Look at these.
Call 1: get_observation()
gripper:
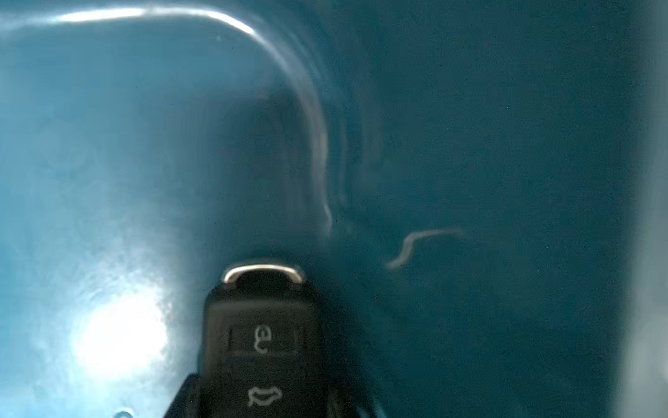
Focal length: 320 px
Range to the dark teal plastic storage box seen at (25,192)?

0.071 meters

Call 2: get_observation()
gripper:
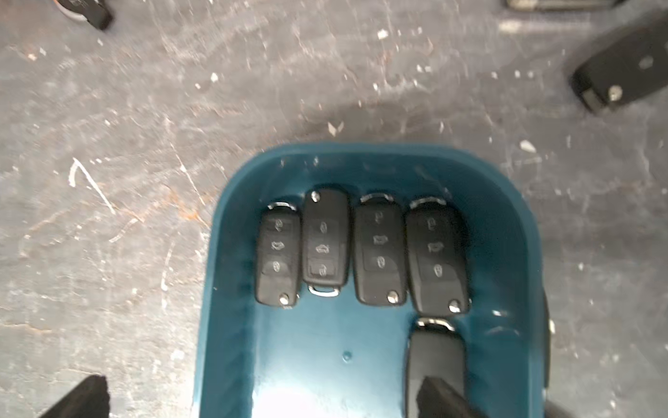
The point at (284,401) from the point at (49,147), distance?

0.306 meters

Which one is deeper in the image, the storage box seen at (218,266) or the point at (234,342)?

the point at (234,342)

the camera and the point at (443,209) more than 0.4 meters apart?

no

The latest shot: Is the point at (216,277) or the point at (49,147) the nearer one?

the point at (216,277)

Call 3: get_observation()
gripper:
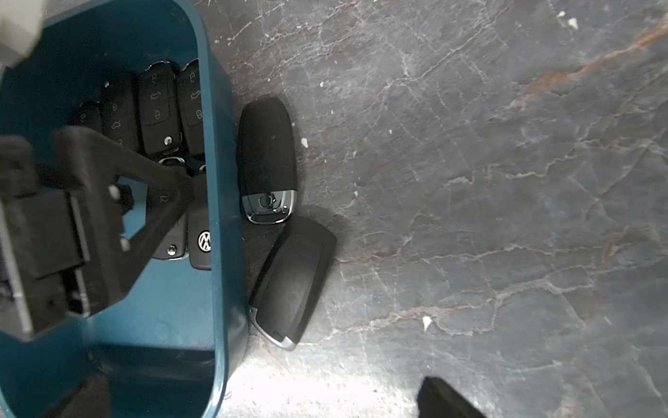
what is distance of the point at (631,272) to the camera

0.196 meters

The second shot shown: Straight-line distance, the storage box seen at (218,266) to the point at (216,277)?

0.006 meters

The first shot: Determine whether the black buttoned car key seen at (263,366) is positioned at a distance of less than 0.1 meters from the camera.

yes

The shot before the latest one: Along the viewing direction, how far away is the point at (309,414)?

0.228 meters

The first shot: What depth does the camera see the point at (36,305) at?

0.078 meters

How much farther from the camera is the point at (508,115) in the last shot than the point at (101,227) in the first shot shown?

0.129 meters

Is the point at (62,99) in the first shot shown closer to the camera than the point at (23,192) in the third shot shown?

yes

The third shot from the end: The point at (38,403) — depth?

0.084 meters

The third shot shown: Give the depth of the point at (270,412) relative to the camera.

0.208 meters

